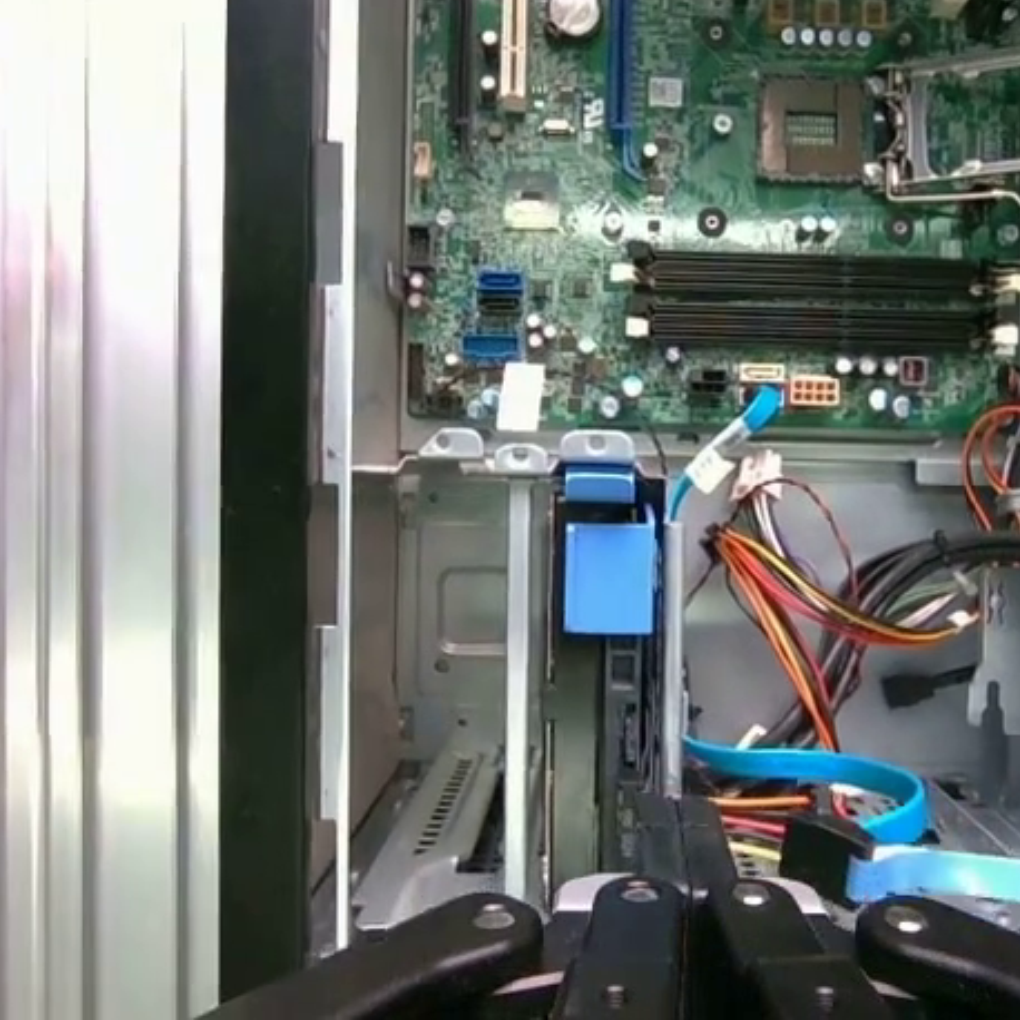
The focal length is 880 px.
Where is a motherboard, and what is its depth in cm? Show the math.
Location: (711, 174)
Endpoints: (410, 182), (1018, 193)
Apparent size = sqrt((1018 - 410)^2 + (193 - 182)^2) = 608 px
True size ≈ 23.5 cm
Depth = focal length * true size / apparent size = 880 * 23.5 / 608 = 34.0 cm
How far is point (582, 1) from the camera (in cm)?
34.1
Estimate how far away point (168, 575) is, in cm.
36.5
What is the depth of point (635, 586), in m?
0.211
